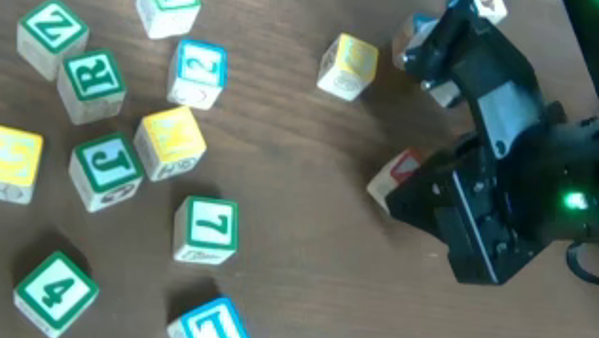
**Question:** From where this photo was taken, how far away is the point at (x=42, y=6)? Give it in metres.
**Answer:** about 0.351 metres

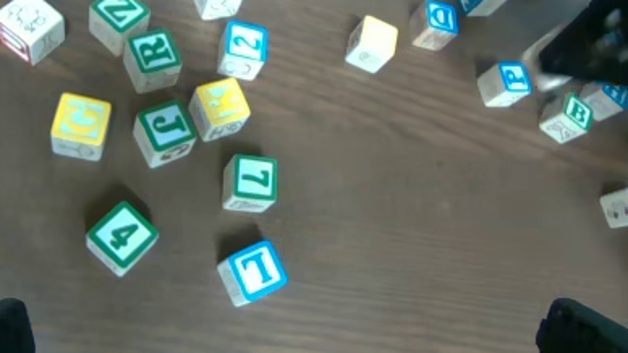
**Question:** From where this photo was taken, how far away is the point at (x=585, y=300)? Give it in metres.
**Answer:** about 0.462 metres

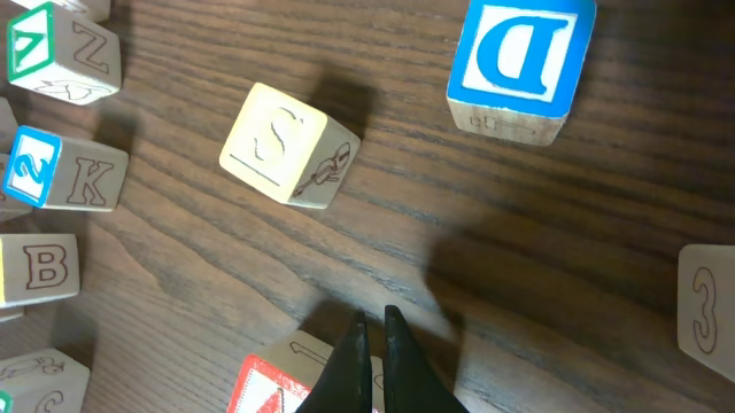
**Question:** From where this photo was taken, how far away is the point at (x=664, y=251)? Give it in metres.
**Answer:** about 0.104 metres

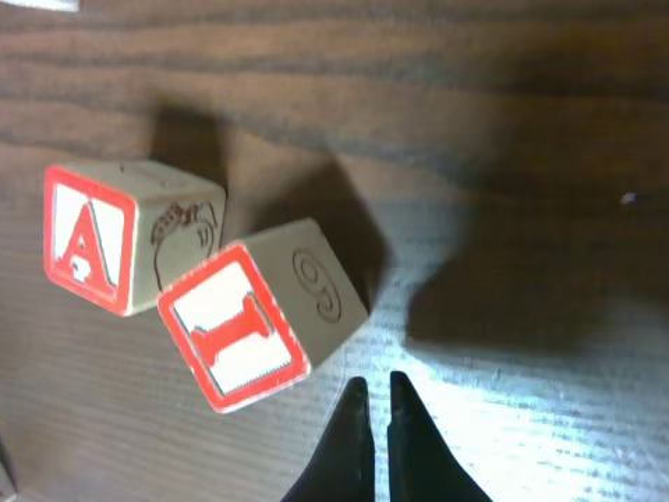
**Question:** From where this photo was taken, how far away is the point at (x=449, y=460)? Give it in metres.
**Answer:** about 0.061 metres

